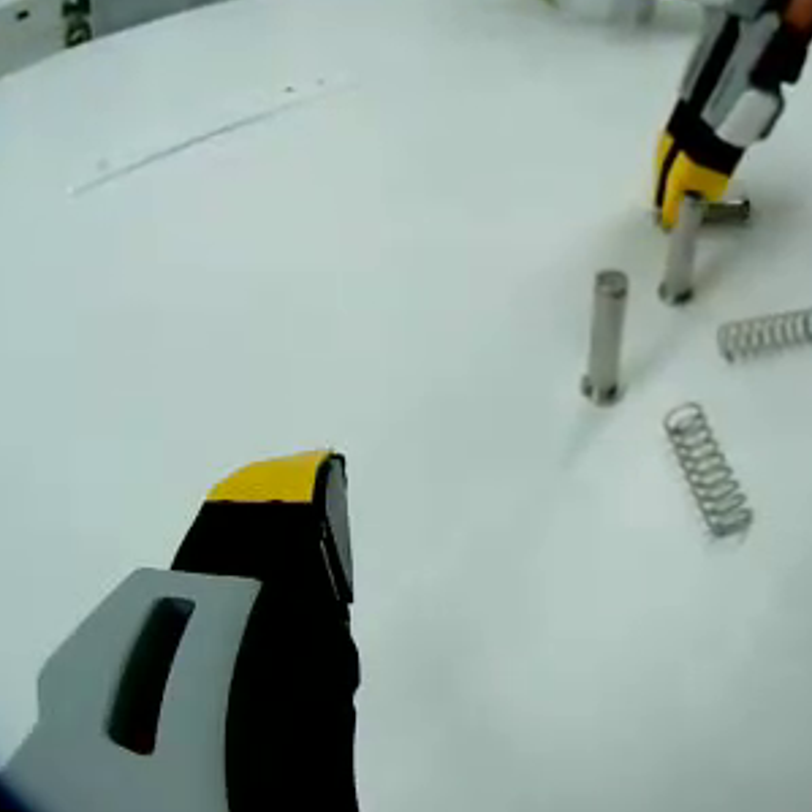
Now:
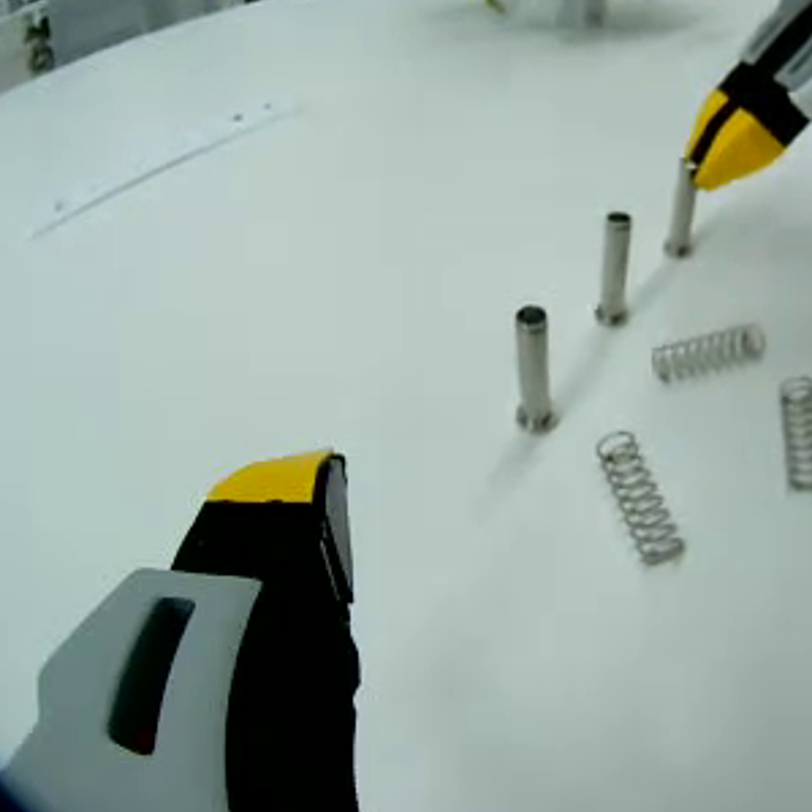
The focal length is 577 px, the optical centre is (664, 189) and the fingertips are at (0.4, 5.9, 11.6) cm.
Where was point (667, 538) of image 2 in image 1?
[736, 510]
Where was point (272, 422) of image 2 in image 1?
[309, 410]
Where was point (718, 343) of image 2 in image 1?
[781, 324]
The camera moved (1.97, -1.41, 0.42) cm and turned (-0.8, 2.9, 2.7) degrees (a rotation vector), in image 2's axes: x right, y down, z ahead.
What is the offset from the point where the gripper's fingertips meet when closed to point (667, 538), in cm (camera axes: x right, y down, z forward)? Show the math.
In image 1: (736, 510)
Lens distortion: too large to triangulate
Depth by eye: about 18.1 cm
Right of the camera: about 0.1 cm
Down from the camera: about 12.6 cm
From the fingertips = (right, down, depth) - fingertips = (0.1, 12.6, 18.1) - (0.4, 5.9, 11.6) = (-0.3, 6.7, 6.5) cm
Between the fingers? no
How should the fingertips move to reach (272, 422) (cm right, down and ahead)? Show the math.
In image 1: (309, 410)
Lens distortion: too large to triangulate
Depth by eye: about 19.1 cm
Right of the camera: about -16.8 cm
Down from the camera: about 10.0 cm
From the fingertips = (right, down, depth) - fingertips = (-16.8, 10.0, 19.1) - (0.4, 5.9, 11.6) = (-17.2, 4.1, 7.5) cm
Between the fingers? no
